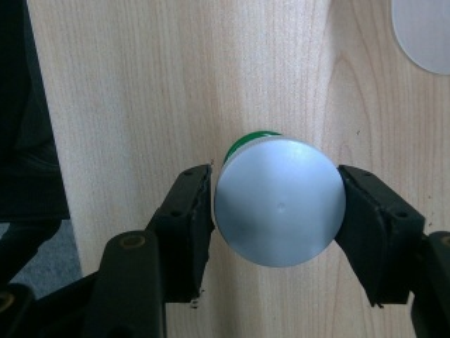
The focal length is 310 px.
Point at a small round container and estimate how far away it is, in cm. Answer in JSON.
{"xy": [280, 202], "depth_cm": 8.8}
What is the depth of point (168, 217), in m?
0.072
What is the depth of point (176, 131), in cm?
14.2
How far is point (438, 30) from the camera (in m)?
0.137
